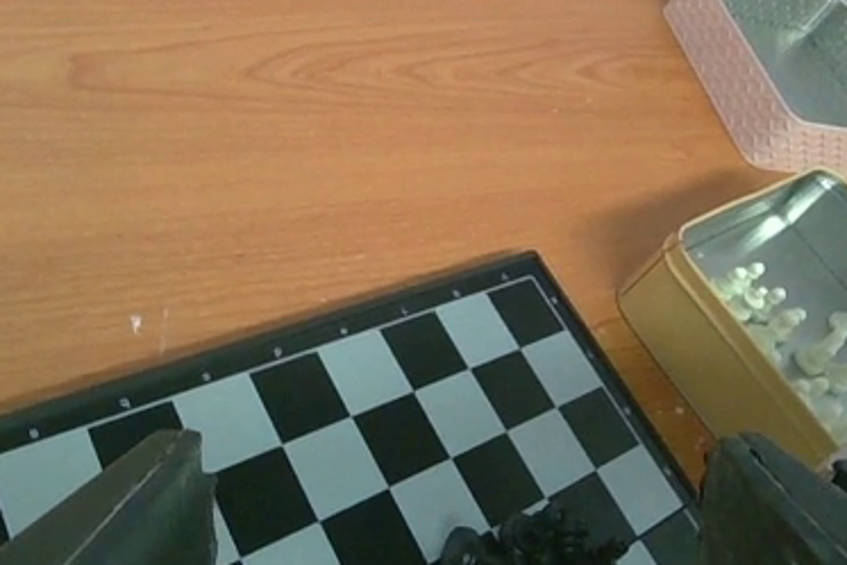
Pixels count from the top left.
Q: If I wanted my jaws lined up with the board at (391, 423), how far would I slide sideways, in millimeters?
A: left: 26 millimeters
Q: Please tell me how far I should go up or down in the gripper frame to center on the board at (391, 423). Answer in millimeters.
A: down: 174 millimeters
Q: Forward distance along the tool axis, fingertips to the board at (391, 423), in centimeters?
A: about 21 centimeters
